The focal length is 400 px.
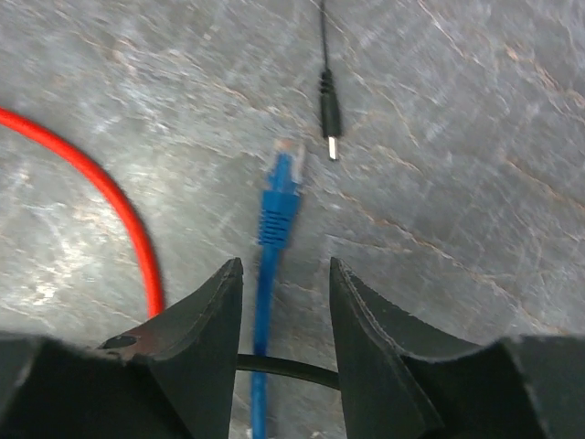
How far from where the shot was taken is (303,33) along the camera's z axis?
16.3 centimetres

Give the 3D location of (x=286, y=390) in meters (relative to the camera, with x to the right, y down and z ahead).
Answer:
(-0.003, 0.072, 0.167)

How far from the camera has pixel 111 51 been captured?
0.160 meters

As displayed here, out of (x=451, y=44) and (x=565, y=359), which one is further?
(x=451, y=44)

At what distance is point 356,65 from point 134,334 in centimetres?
13.5

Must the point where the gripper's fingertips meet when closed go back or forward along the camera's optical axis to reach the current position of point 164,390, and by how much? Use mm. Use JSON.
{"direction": "back", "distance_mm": 96}

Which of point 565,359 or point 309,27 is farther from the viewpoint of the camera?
point 309,27

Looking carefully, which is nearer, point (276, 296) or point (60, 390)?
point (60, 390)

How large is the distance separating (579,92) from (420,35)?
73mm

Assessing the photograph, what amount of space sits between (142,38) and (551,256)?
7.70 inches

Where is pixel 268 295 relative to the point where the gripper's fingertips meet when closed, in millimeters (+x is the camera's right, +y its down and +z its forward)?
(-8, 14, 15)

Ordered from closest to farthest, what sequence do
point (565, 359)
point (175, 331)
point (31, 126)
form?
point (565, 359)
point (175, 331)
point (31, 126)

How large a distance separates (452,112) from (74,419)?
0.553ft

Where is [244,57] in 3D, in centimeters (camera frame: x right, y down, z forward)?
(-2.0, -6.7, 16.2)

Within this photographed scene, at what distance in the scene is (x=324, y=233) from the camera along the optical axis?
0.166 metres

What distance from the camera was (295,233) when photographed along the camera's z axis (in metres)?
0.165

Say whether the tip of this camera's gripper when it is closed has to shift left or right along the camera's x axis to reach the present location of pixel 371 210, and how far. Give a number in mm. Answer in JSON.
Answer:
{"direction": "right", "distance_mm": 35}

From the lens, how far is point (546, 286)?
170mm

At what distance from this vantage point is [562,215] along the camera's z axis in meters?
0.169

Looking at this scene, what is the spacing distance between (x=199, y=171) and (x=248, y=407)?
10.2 cm

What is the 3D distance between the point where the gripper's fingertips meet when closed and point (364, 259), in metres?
0.037

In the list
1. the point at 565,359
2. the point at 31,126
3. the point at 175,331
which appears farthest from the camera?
the point at 31,126

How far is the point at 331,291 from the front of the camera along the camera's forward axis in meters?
0.136

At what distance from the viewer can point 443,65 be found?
165 millimetres

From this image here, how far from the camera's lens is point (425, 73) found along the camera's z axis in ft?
0.542

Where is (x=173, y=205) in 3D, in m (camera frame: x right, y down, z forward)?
(-0.049, -0.006, 0.163)

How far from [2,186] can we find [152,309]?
80mm
